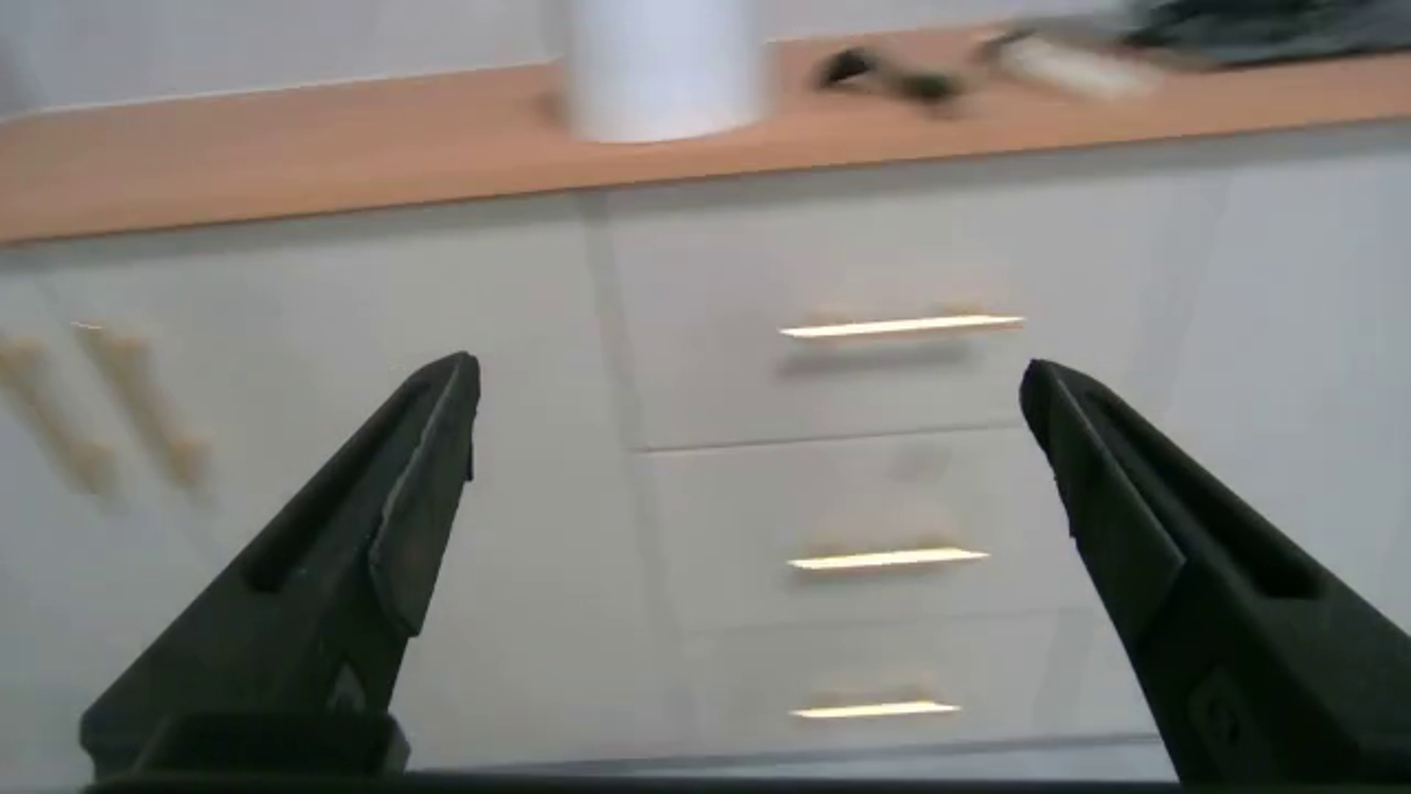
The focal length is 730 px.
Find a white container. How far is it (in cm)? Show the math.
Position in the image: (669, 58)
Edges: (567, 71), (766, 71)
Size in pixels = 766 − 567 = 199 px
True size ≈ 12.7 cm
Depth = focal length × true size / size in pixels = 730 × 12.7 / 199 = 46.6 cm
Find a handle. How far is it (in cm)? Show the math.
Position in the image: (120, 351)
Edges: (107, 329), (198, 478)
Size in pixels = √((198 − 107)² + (478 − 329)²) = 175 px
True size ≈ 13.1 cm
Depth = focal length × true size / size in pixels = 730 × 13.1 / 175 = 54.6 cm
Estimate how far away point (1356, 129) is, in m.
0.457
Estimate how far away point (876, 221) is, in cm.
47.8
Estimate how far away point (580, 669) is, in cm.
72.3
